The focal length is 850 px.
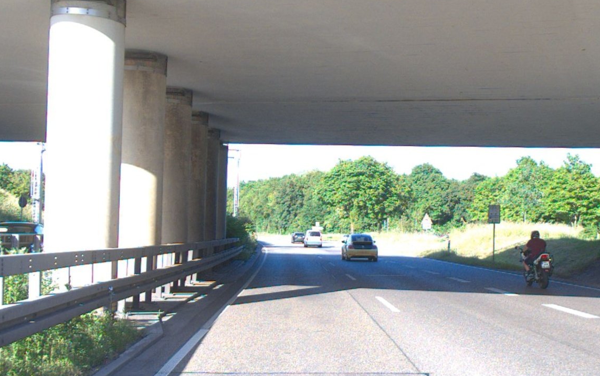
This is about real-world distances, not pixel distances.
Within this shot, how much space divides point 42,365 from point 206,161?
22.9 meters

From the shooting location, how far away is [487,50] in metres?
17.8

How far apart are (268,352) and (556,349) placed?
3.93 metres

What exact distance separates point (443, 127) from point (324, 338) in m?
19.3

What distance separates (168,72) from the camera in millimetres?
22409

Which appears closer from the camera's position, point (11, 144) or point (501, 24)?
point (501, 24)

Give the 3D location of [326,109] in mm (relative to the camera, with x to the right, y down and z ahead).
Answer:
(876, -2439, 27774)

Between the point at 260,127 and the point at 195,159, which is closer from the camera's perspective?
the point at 195,159

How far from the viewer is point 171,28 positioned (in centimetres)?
1731

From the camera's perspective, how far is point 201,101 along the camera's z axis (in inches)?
1084

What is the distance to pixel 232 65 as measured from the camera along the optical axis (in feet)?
68.7

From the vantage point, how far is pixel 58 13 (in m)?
15.0

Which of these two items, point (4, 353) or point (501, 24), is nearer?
point (4, 353)

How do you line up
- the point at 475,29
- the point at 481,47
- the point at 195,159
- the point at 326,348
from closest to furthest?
the point at 326,348
the point at 475,29
the point at 481,47
the point at 195,159

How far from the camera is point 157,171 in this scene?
66.2 ft

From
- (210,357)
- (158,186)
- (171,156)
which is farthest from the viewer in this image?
(171,156)

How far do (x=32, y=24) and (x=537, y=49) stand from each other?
408 inches

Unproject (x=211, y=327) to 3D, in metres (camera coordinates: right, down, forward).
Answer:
(-1.50, 2.25, 14.35)

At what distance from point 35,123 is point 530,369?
30.5 meters

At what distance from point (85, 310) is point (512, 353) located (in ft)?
18.1

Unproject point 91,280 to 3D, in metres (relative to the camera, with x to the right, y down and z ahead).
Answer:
(-3.00, 1.27, 12.26)

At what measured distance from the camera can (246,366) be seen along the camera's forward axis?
394 inches

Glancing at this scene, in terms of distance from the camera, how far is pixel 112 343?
10.3 m
